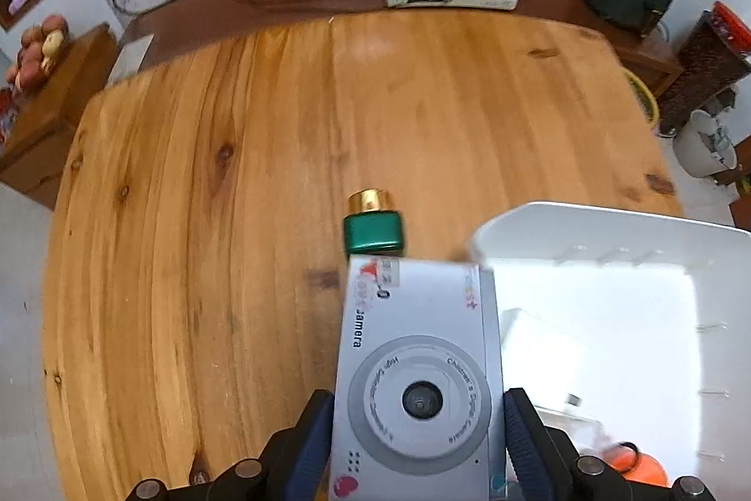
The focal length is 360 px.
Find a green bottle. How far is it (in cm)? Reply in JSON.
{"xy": [374, 225], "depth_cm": 21.4}
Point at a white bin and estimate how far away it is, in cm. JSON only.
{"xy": [664, 302], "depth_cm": 26.0}
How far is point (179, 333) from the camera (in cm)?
23.0
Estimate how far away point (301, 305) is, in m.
0.241
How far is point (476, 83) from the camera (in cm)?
28.1
